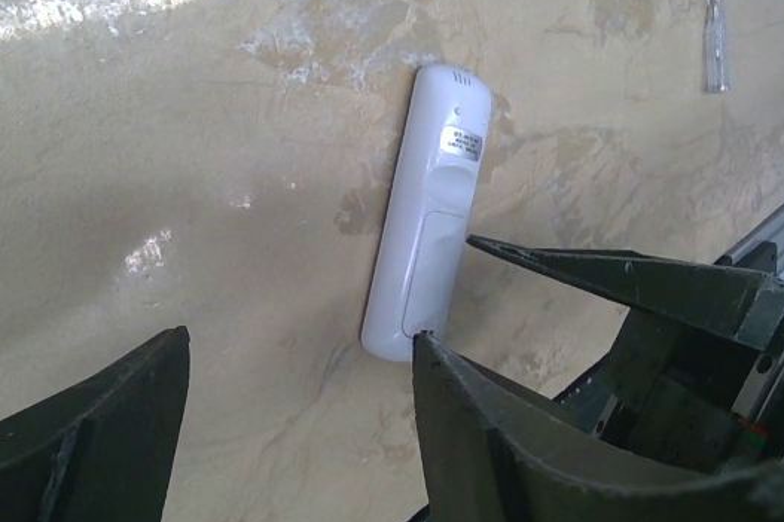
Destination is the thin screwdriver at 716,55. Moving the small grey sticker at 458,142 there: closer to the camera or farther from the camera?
farther

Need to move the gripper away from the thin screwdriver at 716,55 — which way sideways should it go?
left

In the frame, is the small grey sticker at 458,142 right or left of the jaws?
right

